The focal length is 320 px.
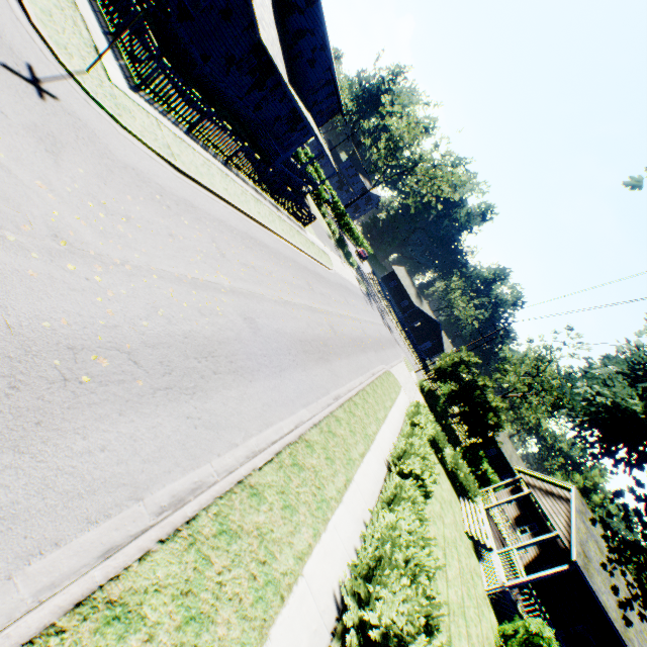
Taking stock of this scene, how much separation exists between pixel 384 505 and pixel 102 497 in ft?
28.0

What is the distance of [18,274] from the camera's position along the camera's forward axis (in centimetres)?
424

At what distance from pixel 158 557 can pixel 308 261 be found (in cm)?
1799

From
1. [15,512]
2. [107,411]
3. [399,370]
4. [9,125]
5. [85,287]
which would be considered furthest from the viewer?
[399,370]

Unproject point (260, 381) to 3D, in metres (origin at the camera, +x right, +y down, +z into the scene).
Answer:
(-1.57, 1.45, 8.06)

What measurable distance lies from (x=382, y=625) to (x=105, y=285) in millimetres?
7565

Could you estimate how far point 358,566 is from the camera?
7.17 m

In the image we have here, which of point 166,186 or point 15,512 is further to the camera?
point 166,186

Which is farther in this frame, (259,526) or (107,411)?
(259,526)

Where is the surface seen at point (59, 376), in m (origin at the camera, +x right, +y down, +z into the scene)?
(-3.29, 0.66, 4.03)

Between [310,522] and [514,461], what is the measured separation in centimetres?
6854

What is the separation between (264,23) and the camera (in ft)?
60.8

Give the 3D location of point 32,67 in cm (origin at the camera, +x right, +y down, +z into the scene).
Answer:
(-598, -527, 666)

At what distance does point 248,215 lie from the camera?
14188 millimetres

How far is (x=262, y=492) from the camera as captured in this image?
5.93 metres

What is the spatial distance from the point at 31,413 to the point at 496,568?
2211 cm

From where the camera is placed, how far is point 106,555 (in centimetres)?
352

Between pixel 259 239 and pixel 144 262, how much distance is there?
7869mm

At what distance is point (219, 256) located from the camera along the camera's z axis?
383 inches

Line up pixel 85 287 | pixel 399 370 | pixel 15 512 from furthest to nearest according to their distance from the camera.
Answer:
pixel 399 370, pixel 85 287, pixel 15 512

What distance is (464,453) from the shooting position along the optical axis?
117 feet

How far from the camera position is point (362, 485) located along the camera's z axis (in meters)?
9.87

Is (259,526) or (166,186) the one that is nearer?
(259,526)
